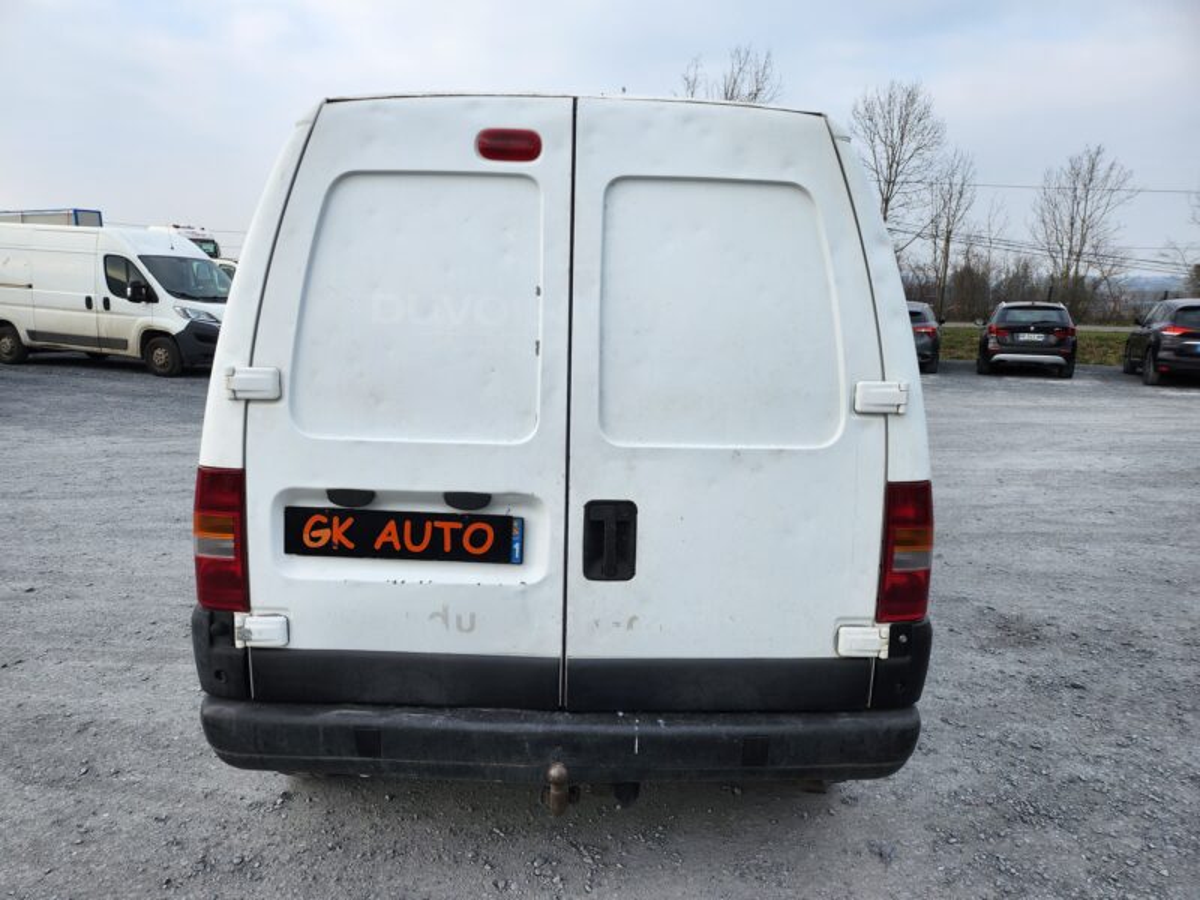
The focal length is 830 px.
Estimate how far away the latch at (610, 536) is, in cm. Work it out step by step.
Edges: (610, 500), (608, 581)
Actual size ~ 18.6 cm
Size in the image = sqrt((610 - 608)**2 + (581 - 500)**2) = 81 px
Distance = focal length * actual size / size in the image = 830 * 18.6 / 81 = 190.6 cm
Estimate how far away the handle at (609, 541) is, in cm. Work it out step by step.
Edges: (609, 500), (607, 581)
Actual size ~ 18.6 cm
Size in the image = sqrt((609 - 607)**2 + (581 - 500)**2) = 81 px
Distance = focal length * actual size / size in the image = 830 * 18.6 / 81 = 190.6 cm
